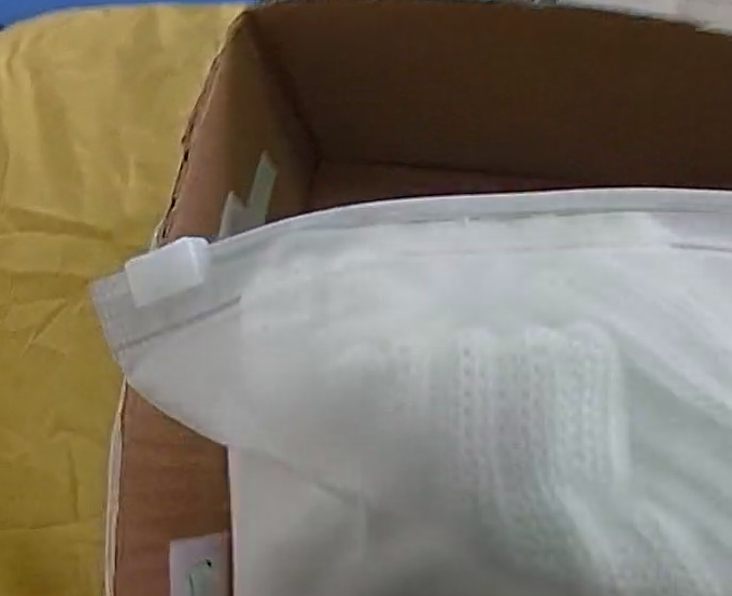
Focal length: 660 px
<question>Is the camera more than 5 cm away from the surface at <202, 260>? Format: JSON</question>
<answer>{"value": true}</answer>
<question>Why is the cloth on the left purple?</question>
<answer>The cloth on the left is yellow, not purple.</answer>
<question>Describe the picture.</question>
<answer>A whitish, translucent bag with a slider closure lies over an open cardboard box, with yellow fabric to the left.</answer>
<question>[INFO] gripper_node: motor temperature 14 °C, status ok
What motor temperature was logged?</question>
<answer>14 °C</answer>
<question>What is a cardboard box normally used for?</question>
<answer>It is used for storing or carrying things.</answer>
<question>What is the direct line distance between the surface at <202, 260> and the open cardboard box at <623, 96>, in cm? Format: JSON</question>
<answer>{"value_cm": 17.3}</answer>
